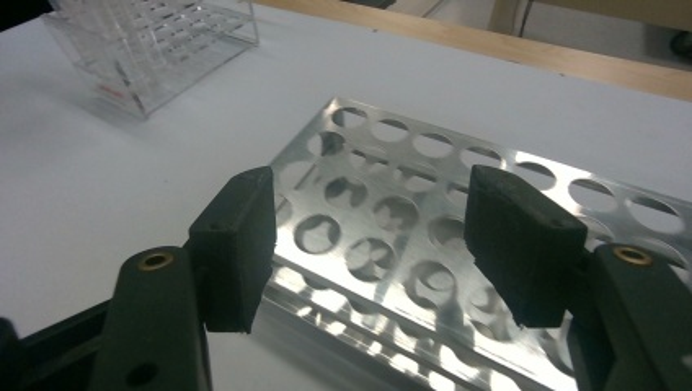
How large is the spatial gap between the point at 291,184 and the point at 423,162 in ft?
0.20

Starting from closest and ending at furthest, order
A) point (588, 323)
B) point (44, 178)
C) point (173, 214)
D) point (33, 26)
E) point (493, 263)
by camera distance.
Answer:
1. point (588, 323)
2. point (493, 263)
3. point (173, 214)
4. point (44, 178)
5. point (33, 26)

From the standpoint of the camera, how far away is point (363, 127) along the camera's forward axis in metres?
0.18

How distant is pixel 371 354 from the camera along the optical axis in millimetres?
172

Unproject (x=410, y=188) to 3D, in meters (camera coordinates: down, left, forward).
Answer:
(-0.003, -0.028, 0.154)

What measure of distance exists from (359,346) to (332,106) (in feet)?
0.41

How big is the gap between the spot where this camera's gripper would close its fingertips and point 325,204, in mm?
41

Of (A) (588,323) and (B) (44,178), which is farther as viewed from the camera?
(B) (44,178)

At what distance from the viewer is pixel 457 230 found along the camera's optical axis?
0.458 feet

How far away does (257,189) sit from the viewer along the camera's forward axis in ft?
0.29

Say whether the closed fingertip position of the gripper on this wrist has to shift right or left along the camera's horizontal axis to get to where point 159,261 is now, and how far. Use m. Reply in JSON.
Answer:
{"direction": "left", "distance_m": 0.046}

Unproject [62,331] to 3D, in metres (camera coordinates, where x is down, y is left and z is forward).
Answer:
(0.024, 0.050, 0.062)

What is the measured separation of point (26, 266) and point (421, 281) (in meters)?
0.24

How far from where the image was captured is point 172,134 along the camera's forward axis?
11.66 inches

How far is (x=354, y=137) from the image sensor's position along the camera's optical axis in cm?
17.5

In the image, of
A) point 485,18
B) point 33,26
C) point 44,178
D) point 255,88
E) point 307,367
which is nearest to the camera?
point 307,367

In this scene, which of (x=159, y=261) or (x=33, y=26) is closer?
(x=159, y=261)

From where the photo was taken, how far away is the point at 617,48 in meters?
1.71

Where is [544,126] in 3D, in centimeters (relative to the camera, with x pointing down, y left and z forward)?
(-5.7, -16.4, 29.2)

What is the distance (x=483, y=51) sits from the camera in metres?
0.41

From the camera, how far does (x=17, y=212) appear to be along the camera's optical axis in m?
0.24

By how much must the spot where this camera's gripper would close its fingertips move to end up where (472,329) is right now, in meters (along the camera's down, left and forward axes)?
(0.037, -0.032, 0.002)

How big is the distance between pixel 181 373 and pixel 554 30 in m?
2.30

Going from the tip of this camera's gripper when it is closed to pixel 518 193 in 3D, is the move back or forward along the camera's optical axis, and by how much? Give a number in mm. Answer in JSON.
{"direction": "back", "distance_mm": 27}

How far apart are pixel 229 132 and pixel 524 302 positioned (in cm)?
26.8

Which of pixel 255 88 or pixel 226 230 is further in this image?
pixel 255 88

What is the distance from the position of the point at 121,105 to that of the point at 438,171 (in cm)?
29.4
